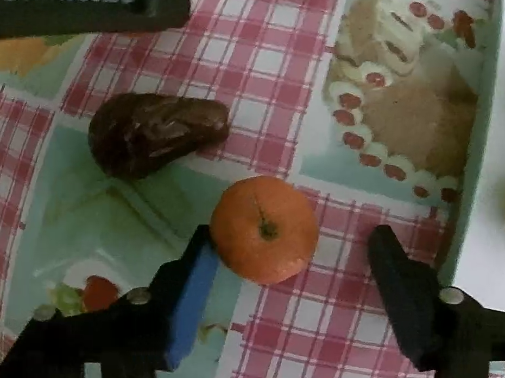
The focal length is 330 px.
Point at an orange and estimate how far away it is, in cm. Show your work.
Location: (264, 228)
Edges: (216, 205), (312, 255)
Span in the image = √((312 - 216)² + (255 - 205)²) = 108 px
Physical span ≈ 3.5 cm
Depth = focal length × physical span / span in the image = 330 × 3.5 / 108 = 10.7 cm
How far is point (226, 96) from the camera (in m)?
0.14
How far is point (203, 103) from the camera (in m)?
0.12
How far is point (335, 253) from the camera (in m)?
0.12
